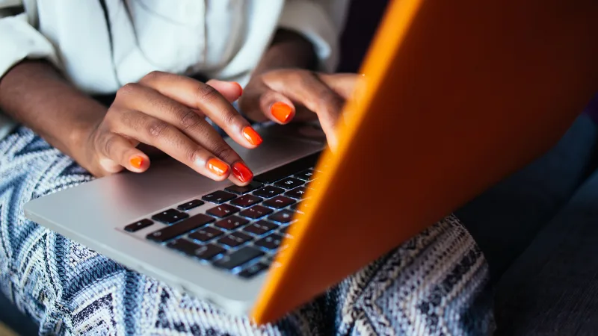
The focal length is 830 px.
- camera-to-keyboard key @ x=179, y=228 distance: 47 centimeters
- camera-to-laptop keyboard distance: 49 centimeters
- camera-to-spot at x=173, y=119 distance: 55 centimeters
